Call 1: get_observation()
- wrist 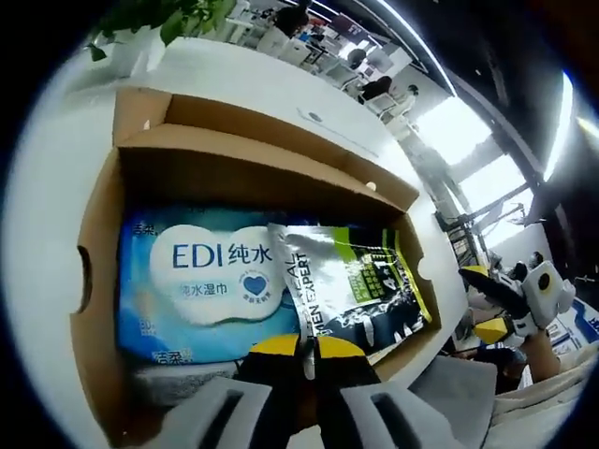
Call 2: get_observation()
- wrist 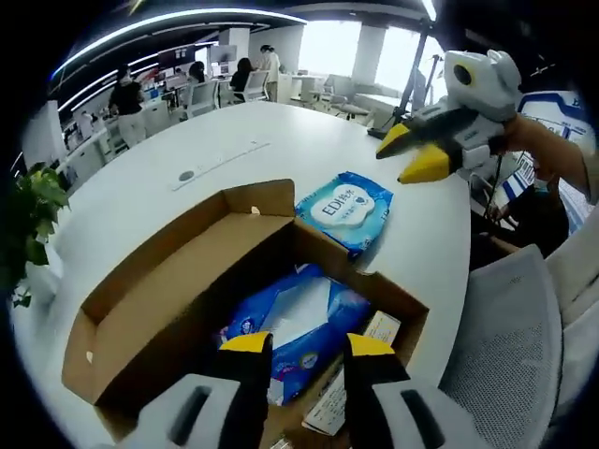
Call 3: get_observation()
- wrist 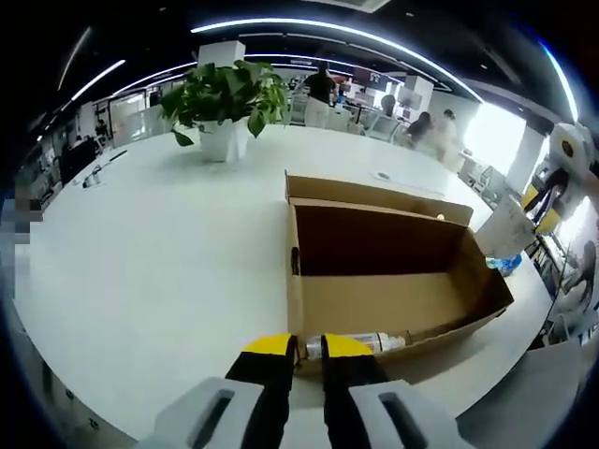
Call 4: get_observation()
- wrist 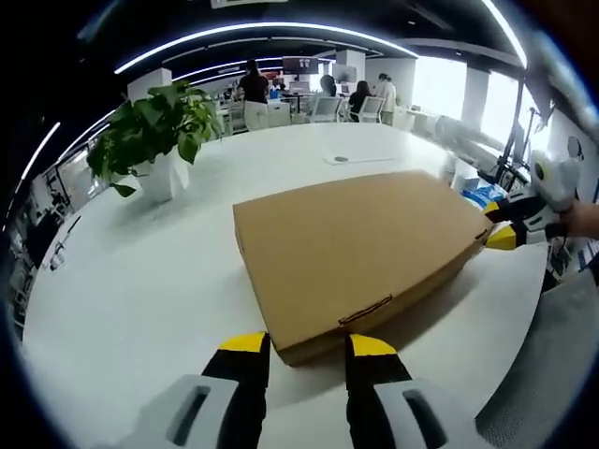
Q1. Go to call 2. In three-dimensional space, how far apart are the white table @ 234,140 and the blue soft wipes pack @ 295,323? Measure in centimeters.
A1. 54.7

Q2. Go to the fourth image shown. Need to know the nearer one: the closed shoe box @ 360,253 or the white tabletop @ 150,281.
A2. closed shoe box

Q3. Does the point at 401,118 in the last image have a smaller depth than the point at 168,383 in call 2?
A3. nope

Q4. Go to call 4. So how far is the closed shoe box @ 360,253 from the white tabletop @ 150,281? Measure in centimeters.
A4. 30.6

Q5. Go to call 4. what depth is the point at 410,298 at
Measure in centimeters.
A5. 13.9

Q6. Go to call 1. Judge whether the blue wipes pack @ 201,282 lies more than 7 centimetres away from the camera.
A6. yep

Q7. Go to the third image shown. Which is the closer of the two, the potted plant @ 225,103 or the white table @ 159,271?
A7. white table

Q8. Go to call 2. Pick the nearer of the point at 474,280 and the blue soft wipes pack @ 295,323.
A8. blue soft wipes pack @ 295,323

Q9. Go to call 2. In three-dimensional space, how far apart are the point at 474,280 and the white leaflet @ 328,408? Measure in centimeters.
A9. 34.2

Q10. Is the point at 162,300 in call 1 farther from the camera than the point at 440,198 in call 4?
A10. nope

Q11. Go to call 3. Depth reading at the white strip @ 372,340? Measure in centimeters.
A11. 17.0

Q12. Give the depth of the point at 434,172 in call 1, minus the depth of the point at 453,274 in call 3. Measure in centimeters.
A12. 224.1

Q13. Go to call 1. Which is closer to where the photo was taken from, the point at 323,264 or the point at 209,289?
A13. point at 209,289

